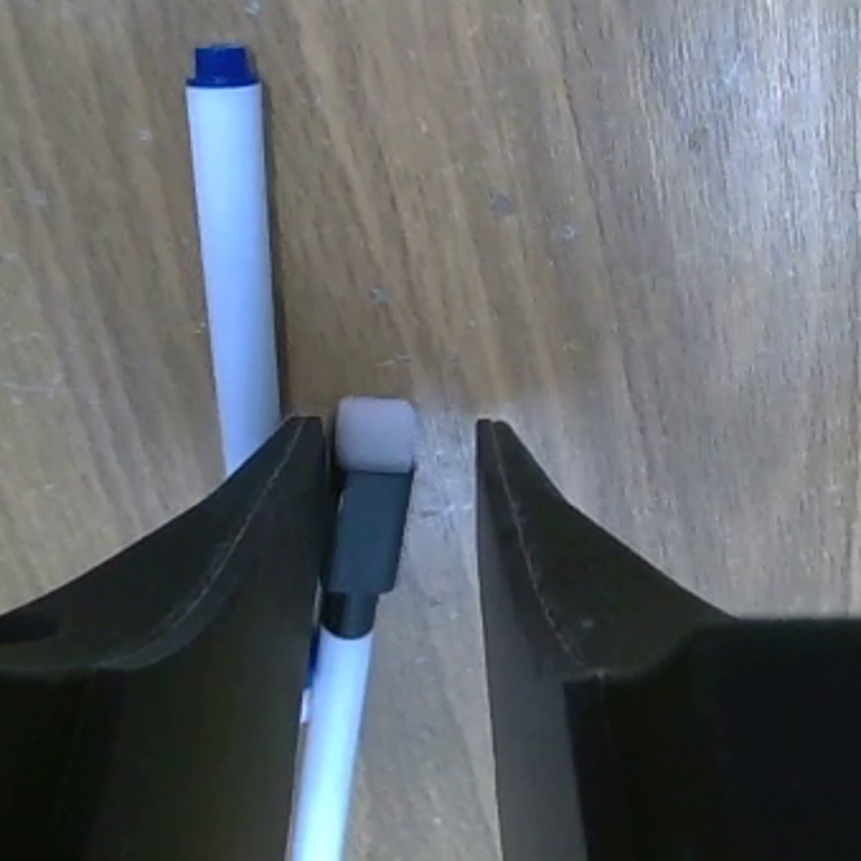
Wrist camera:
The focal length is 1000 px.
<question>How far ahead of the fingertips, along the gripper's axis, is the blue cap at (217,62)? In centimetres, please. Format: JSON</question>
<answer>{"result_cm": 3.0}</answer>
<question>Is the arm lined up on the blue cap at (217,62), give or take 4 centimetres? Format: JSON</question>
<answer>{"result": false}</answer>
